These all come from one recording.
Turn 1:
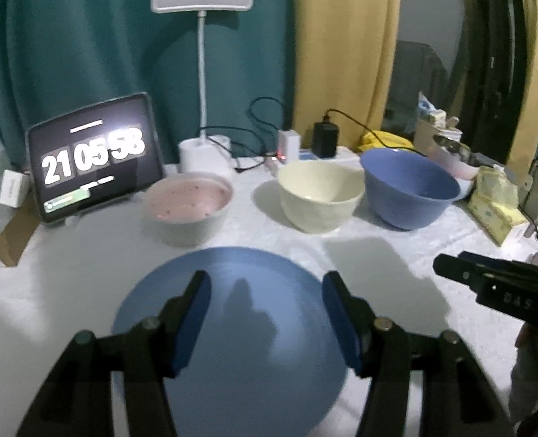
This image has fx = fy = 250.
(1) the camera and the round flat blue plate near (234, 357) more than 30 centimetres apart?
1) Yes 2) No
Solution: 2
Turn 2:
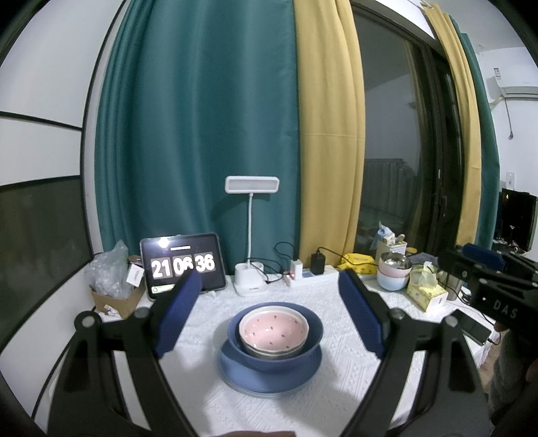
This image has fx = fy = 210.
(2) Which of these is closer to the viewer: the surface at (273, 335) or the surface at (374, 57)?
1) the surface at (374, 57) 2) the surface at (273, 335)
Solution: 2
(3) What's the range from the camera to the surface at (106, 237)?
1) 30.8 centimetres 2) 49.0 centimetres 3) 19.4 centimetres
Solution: 2
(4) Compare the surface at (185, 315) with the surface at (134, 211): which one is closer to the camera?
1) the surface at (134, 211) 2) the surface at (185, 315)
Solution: 2
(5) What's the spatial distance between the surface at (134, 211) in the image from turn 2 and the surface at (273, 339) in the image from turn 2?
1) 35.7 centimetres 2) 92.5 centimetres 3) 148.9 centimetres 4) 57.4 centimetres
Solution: 4
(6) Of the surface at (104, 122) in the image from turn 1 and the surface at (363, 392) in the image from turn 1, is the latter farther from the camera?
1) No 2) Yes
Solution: 1
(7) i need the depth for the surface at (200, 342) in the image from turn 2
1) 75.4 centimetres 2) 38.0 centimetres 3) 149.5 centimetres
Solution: 2
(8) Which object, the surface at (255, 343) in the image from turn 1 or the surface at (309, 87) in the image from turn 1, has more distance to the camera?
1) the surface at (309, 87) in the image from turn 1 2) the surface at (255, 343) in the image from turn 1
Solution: 1
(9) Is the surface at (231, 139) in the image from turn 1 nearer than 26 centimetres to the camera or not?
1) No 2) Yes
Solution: 1
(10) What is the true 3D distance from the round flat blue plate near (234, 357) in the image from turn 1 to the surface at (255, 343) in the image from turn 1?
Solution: 2.2 centimetres
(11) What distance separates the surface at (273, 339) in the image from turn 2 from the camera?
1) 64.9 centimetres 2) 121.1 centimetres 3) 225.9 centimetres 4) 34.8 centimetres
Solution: 4
